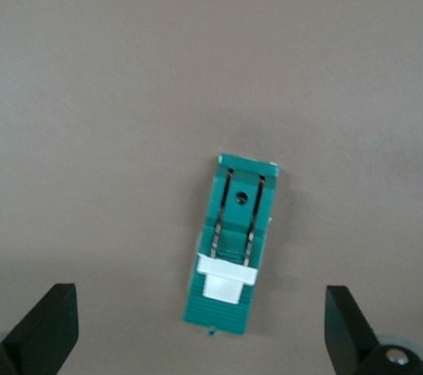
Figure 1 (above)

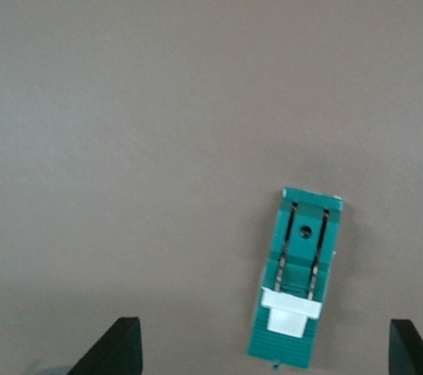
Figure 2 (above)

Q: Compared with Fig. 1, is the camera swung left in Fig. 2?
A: yes
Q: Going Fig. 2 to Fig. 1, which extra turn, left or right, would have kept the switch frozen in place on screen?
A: left
